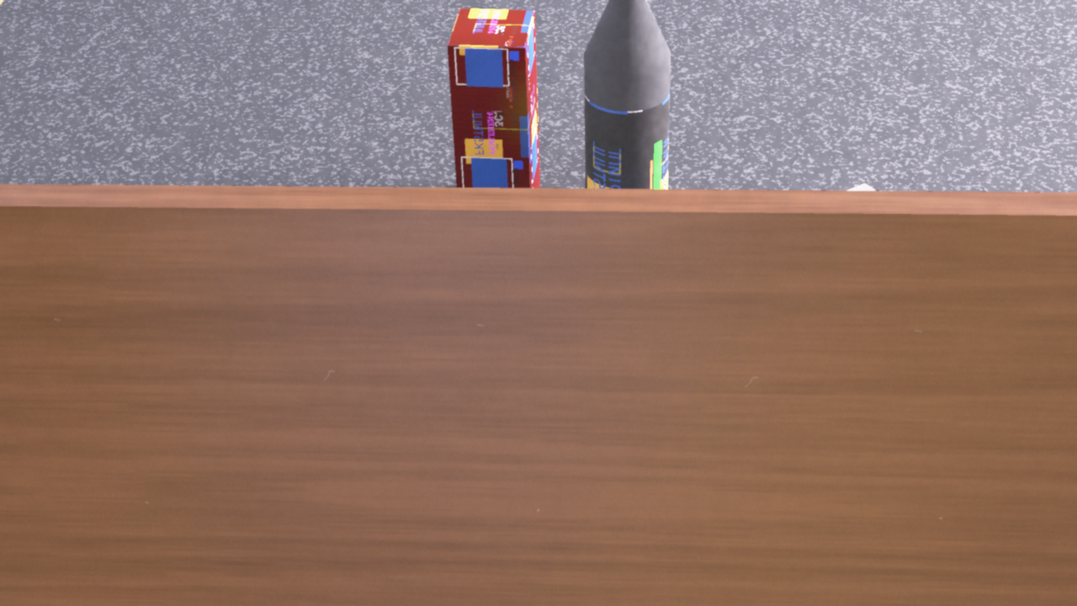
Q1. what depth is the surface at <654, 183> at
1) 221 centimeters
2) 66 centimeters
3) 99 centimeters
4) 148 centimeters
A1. 4

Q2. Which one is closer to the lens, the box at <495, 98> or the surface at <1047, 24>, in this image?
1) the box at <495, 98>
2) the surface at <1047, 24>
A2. 1

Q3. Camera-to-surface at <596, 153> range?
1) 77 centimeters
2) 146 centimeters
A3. 2

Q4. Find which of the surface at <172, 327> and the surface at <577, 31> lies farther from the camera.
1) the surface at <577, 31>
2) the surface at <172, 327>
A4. 1

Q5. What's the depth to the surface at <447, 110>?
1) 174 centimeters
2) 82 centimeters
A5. 1

